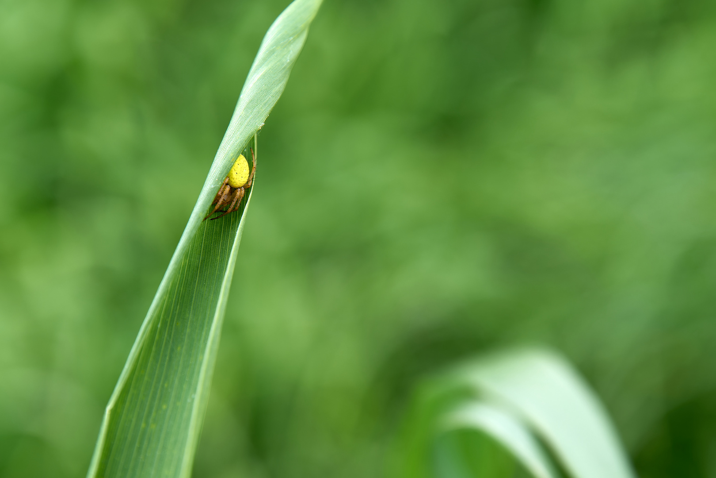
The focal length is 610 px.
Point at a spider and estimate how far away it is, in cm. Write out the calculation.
Pixel: (234, 186)
Edge pixels: (212, 220), (253, 149)
Size in the image = sqrt((253 - 212)^2 + (220 - 149)^2) = 82 px
Actual size: about 1.1 cm
Depth = focal length * actual size / size in the image = 610 * 1.1 / 82 = 8.2 cm
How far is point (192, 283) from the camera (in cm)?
6.2
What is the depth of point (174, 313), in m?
0.061
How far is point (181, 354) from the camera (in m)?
0.060
